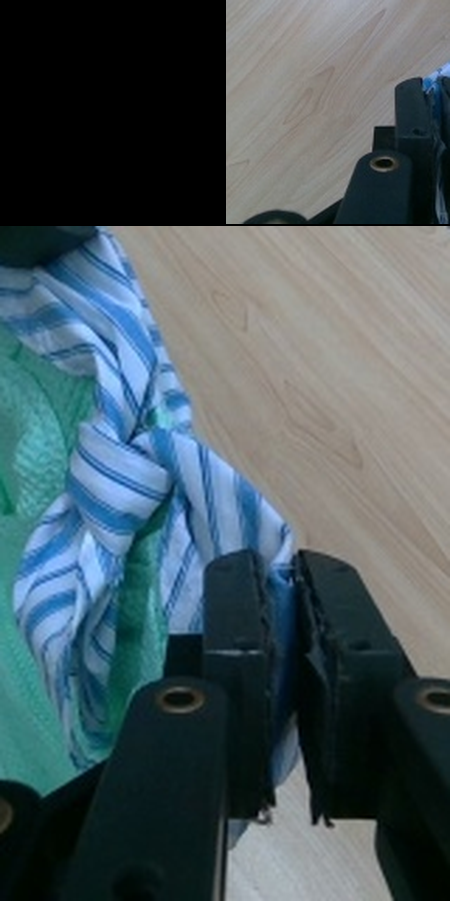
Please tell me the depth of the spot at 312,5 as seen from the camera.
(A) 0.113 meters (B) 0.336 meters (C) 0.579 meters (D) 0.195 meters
B
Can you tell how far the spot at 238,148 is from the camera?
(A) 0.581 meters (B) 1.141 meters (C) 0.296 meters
C
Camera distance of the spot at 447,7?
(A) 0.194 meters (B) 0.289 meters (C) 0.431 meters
B
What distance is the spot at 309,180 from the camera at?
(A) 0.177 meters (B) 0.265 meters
B
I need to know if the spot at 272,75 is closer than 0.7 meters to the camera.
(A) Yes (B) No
A
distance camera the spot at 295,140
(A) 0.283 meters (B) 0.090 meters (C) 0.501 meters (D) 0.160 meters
A
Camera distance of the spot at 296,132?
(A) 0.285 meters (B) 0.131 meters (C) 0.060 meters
A
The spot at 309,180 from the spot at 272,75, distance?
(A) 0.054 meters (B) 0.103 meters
B
